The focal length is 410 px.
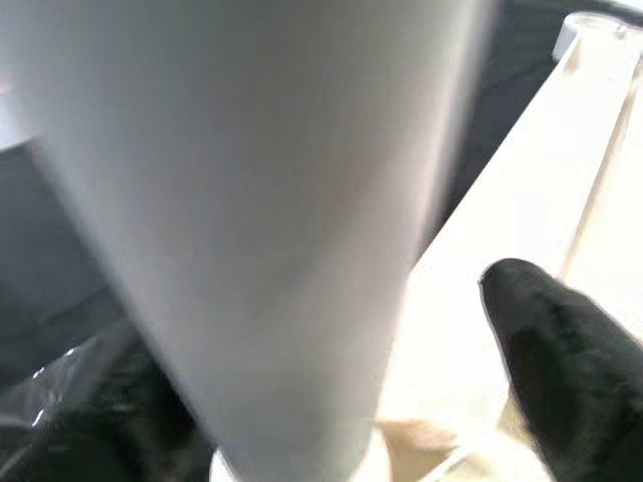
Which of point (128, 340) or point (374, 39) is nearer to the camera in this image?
point (374, 39)

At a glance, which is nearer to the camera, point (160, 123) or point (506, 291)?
point (160, 123)

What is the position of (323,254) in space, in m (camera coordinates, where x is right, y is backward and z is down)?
(0.000, -0.053, 0.002)

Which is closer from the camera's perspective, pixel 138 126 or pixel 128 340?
pixel 138 126

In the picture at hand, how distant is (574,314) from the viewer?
6.6 centimetres

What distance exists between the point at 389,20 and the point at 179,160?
2.6 cm

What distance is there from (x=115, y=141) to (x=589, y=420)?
79mm

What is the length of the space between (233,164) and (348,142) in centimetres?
1.3

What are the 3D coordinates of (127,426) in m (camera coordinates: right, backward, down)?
(-0.029, -0.060, 0.028)

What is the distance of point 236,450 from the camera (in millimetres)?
71

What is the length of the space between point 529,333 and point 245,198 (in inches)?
2.20

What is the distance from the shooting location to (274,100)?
0.04 metres

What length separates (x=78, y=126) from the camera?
0.153 ft

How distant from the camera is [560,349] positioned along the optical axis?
2.66 inches

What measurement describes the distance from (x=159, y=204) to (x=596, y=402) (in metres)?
0.07

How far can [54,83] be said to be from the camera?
4.3cm

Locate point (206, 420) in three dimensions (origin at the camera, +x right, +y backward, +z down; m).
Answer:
(-0.019, -0.068, 0.031)

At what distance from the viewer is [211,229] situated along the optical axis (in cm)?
4.9

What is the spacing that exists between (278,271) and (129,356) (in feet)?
0.10

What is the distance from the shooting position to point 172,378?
0.07m

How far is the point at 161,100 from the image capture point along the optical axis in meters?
0.04
